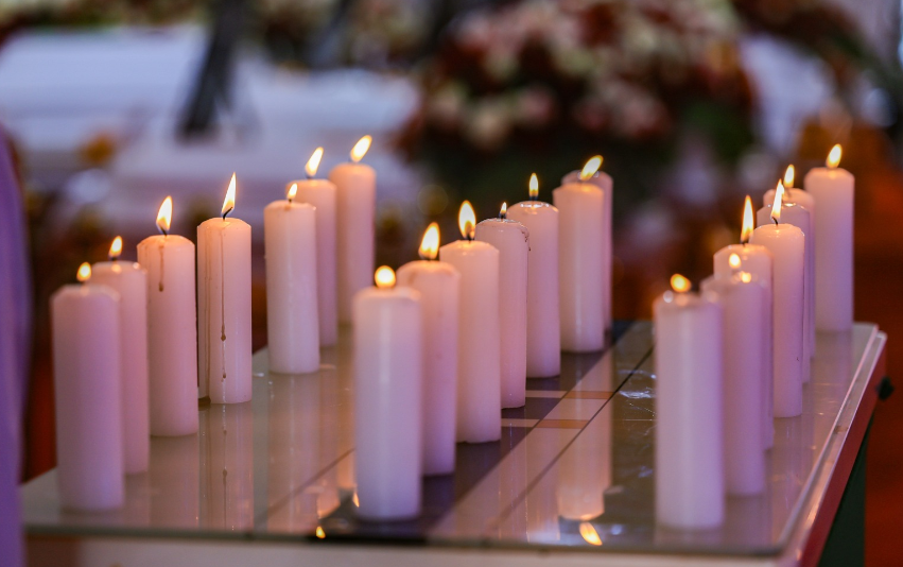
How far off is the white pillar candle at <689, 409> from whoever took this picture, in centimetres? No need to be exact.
About 166 cm.

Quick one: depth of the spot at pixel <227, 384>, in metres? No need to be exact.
About 2.10 m.

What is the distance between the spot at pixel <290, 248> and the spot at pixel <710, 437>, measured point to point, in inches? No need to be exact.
About 28 in.

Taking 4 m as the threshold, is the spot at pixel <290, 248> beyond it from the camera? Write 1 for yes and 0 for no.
0

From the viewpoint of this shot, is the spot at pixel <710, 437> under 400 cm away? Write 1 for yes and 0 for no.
1

